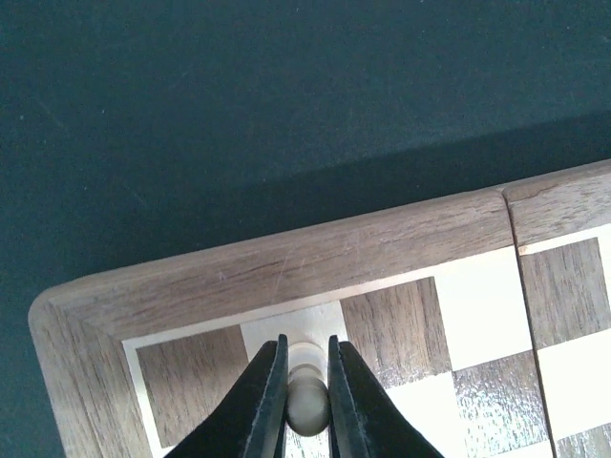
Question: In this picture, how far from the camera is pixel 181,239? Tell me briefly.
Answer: 129 mm from the camera.

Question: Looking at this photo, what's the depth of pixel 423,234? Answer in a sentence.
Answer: It's 112 mm away.

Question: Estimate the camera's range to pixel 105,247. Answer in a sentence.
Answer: I'd say 127 mm.

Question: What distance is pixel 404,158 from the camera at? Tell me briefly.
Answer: Depth: 136 mm.

